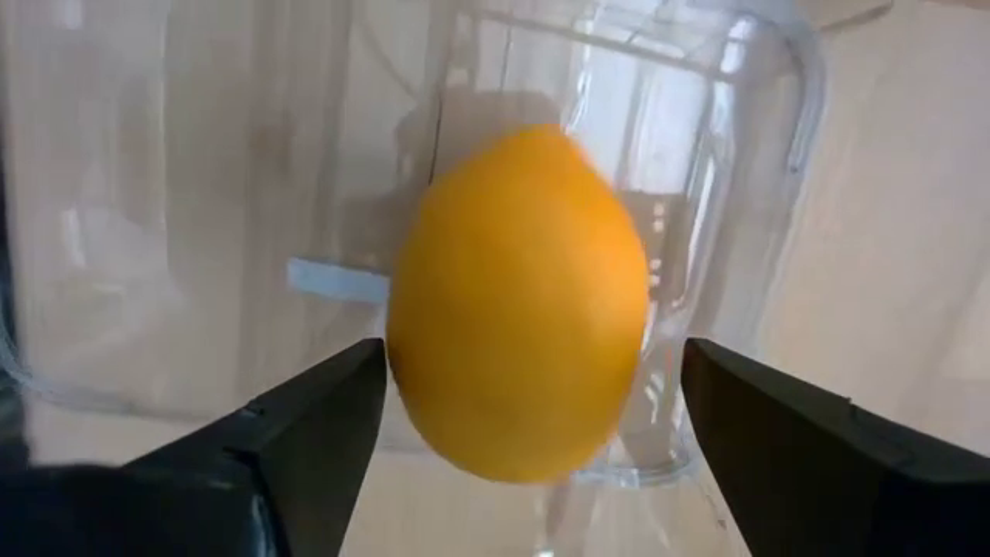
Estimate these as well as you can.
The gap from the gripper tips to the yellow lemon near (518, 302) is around 0.019 metres.
